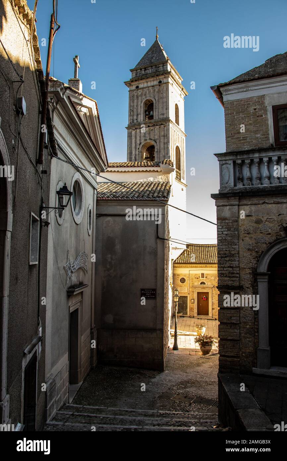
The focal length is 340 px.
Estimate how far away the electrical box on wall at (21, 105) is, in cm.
453.9
